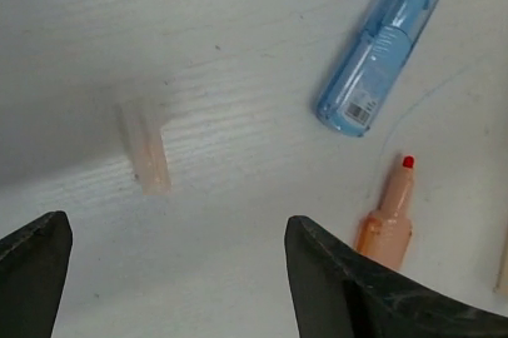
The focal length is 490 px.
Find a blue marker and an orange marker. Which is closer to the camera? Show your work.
Blue marker: pixel (370, 65), depth ≈ 21.0 cm
Orange marker: pixel (384, 234), depth ≈ 24.8 cm
Compare the depths: 21.0 < 24.8
Closer to the camera: blue marker
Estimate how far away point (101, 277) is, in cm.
21.7
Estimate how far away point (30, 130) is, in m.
0.185
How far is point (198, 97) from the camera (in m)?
0.203
